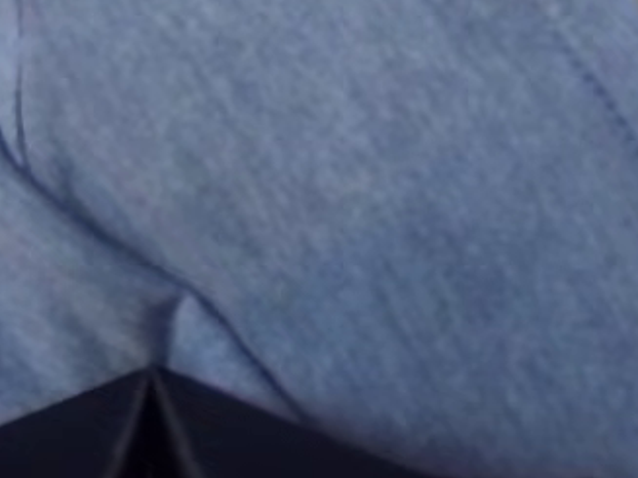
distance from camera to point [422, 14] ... 97 millimeters
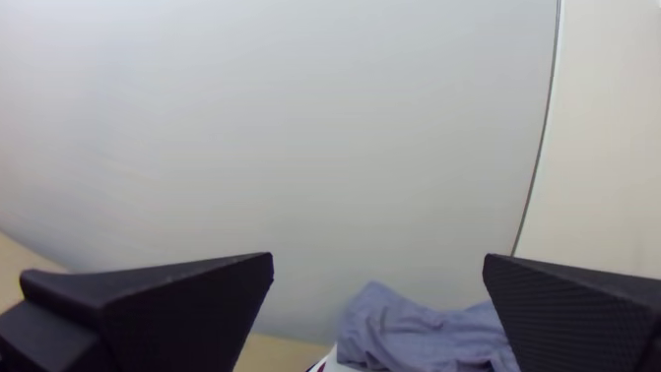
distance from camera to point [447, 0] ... 632 millimeters
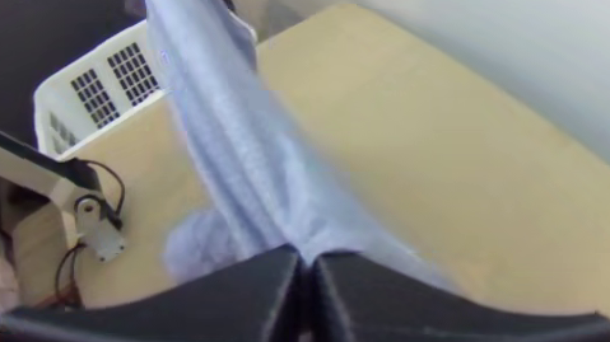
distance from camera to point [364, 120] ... 710 millimeters
